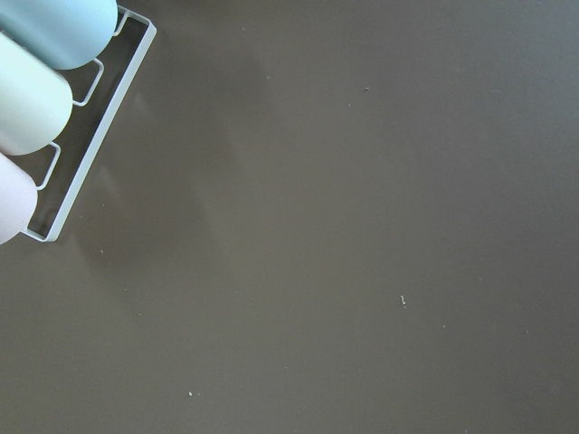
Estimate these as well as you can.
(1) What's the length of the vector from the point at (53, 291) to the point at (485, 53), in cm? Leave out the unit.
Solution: 44.3
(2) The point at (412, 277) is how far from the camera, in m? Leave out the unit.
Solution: 0.365
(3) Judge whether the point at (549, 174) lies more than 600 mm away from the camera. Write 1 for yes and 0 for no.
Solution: 0
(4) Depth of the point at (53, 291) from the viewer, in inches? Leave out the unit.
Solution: 15.2
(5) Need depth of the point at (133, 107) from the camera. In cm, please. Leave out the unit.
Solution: 38.9
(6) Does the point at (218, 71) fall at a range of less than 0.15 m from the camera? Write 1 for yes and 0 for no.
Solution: 0
